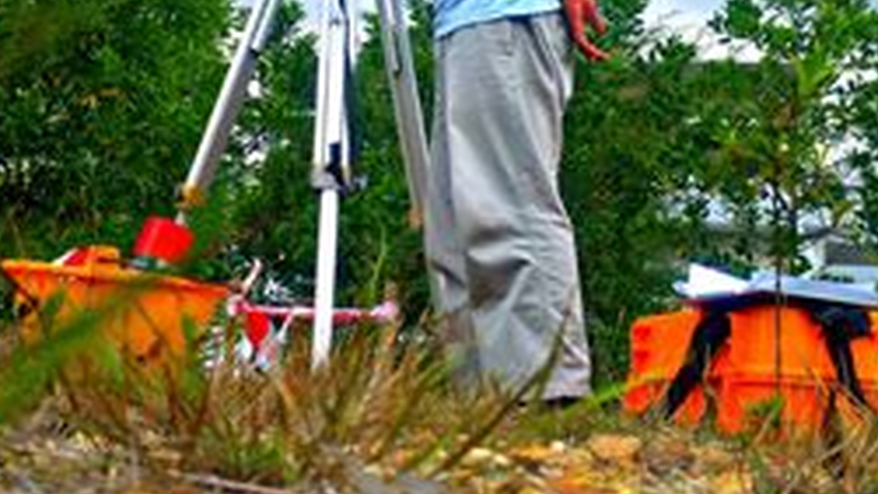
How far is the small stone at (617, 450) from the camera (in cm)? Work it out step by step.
Edge pixels: (585, 444), (641, 448)
Physical span: about 7.8 cm
Span in the image = sqrt((641 - 585)^2 + (448 - 444)^2) = 56 px
Focal length: about 1560 px
Distance = focal length * physical span / span in the image = 1560 * 7.8 / 56 = 217.3 cm
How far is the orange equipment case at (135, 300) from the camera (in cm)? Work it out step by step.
Edge pixels: (0, 266), (210, 328)
Physical span: about 30.3 cm
Span in the image = sqrt((210 - 0)^2 + (328 - 266)^2) = 219 px
Distance = focal length * physical span / span in the image = 1560 * 30.3 / 219 = 215.8 cm
